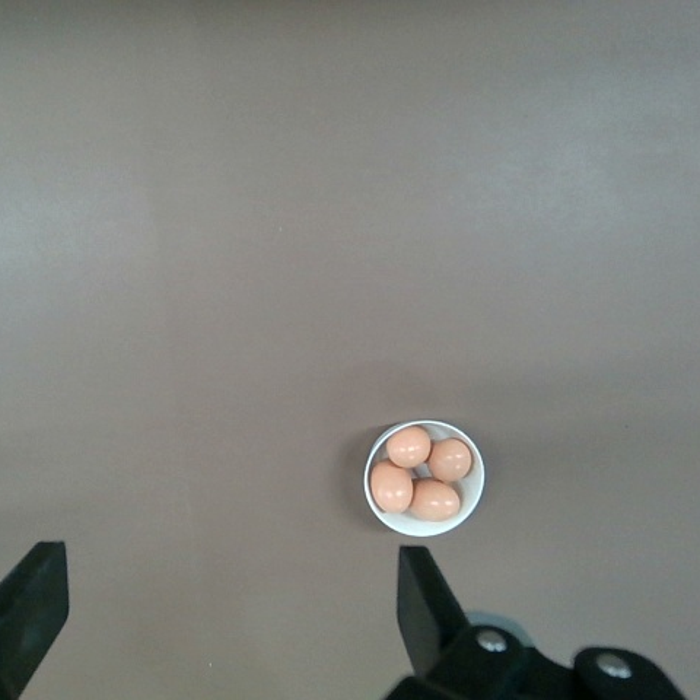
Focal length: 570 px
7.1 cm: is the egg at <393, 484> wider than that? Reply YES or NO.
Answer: NO
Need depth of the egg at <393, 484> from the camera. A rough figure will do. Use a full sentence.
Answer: The range from the camera to the egg at <393, 484> is 54 cm.
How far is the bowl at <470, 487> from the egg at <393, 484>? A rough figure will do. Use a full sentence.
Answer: The distance of the bowl at <470, 487> from the egg at <393, 484> is about 8 cm.
